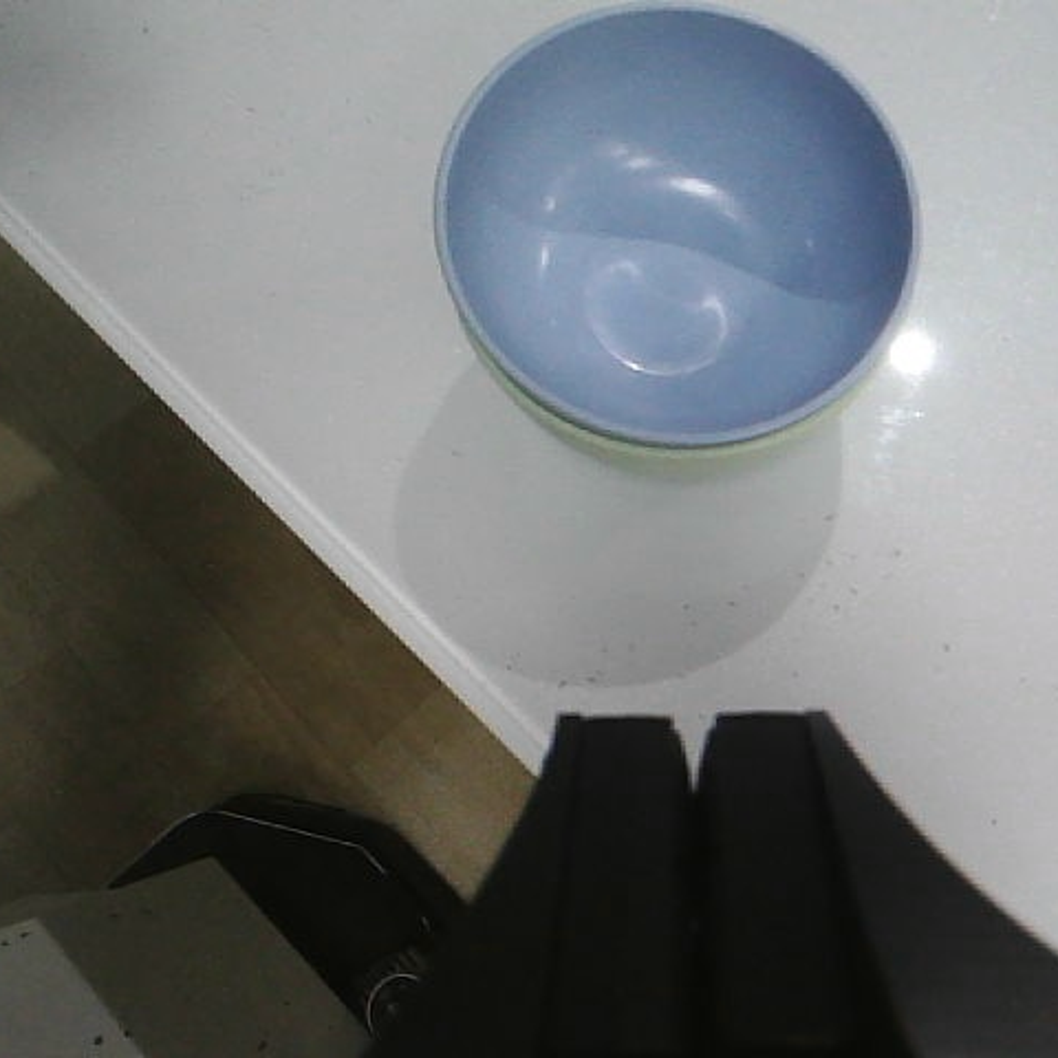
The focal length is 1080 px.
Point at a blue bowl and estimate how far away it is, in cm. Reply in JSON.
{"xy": [677, 219], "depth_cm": 36.9}
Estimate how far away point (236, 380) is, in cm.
37.2
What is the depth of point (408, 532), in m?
0.35
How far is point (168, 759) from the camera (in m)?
1.12
